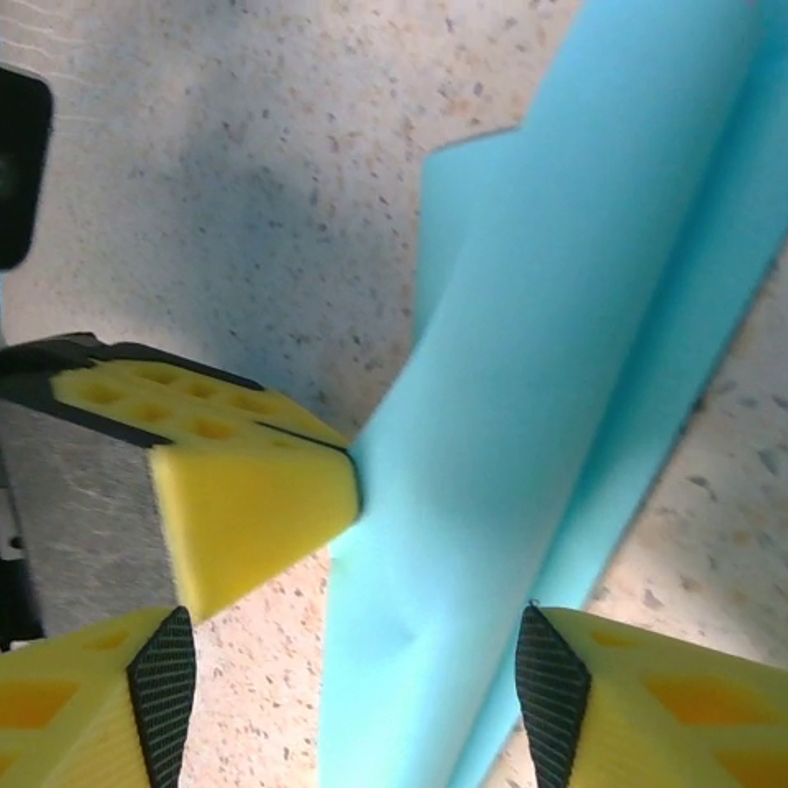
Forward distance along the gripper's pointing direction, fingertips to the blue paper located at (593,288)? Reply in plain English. Depth-wise, along the approach, the blue paper located at (593,288) lies in front of the fingers by 2.9 centimetres.
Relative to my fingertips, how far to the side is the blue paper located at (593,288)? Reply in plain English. Relative to the jaws, the side-to-side position of the blue paper located at (593,288) is 3.7 centimetres to the right.
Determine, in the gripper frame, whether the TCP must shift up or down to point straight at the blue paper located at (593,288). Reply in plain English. To aim directly at the blue paper located at (593,288), the end effector must shift, in its own frame, up.
